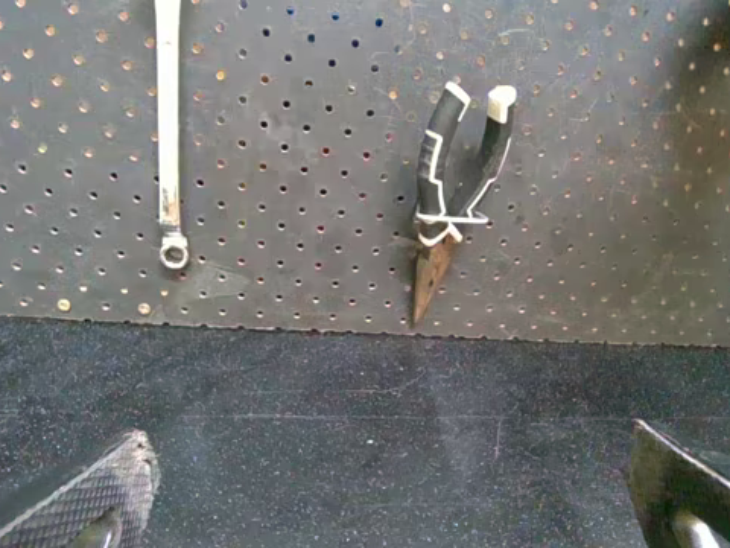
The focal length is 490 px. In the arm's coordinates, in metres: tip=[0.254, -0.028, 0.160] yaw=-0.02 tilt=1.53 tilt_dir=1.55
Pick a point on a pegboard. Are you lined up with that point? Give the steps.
Pegboard: at (680, 206)
Going straight down, the gripper lands: below the image
Offset right in the image ≈ 0.207 m
Offset up in the image ≈ 0.283 m
Image right, in the arm's axes = (cos(yaw), sin(yaw)) = (cos(-0.02), sin(-0.02)) = (1.000, -0.020)
Image up, in the arm's axes = (-sin(yaw), cos(yaw)) = (0.020, 1.000)
Move = offset right × image right + offset up × image up = 0.207 × (1.000, -0.020) + 0.283 × (0.020, 1.000) = (0.213, 0.279) m
Goal = tip + move = (0.254, -0.028) + (0.213, 0.279) = (0.467, 0.251) m
Distance to move = √(0.213² + 0.279²) = 0.351 m
Lined up (within 0.02 m)? 0.351 ≥ 0.02, so no
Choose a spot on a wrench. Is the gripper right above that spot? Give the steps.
Wrench: at (169, 259)
Going straight down, the gripper lands: below the image
Offset right in the image ≈ -0.142 m
Offset up in the image ≈ 0.219 m
Image right, in the arm's axes = (cos(yaw), sin(yaw)) = (cos(-0.02), sin(-0.02)) = (1.000, -0.020)
Image up, in the arm's axes = (-sin(yaw), cos(yaw)) = (0.020, 1.000)
Move = offset right × image right + offset up × image up = -0.142 × (1.000, -0.020) + 0.219 × (0.020, 1.000) = (-0.138, 0.222) m
Goal = tip + move = (0.254, -0.028) + (-0.138, 0.222) = (0.116, 0.194) m
Distance to move = √((-0.138)² + 0.222²) = 0.261 m
Lined up (within 0.02 m)? 0.261 ≥ 0.02, so no
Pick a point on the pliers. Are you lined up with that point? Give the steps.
Pliers: at (450, 198)
Going straight down, the gripper lands: below the image
Offset right in the image ≈ 0.037 m
Offset up in the image ≈ 0.244 m
Image right, in the arm's axes = (cos(yaw), sin(yaw)) = (cos(-0.02), sin(-0.02)) = (1.000, -0.020)
Image up, in the arm's axes = (-sin(yaw), cos(yaw)) = (0.020, 1.000)
Move = offset right × image right + offset up × image up = 0.037 × (1.000, -0.020) + 0.244 × (0.020, 1.000) = (0.042, 0.243) m
Goal = tip + move = (0.254, -0.028) + (0.042, 0.243) = (0.296, 0.215) m
Distance to move = √(0.042² + 0.243²) = 0.247 m
Lined up (within 0.02 m)? 0.247 ≥ 0.02, so no
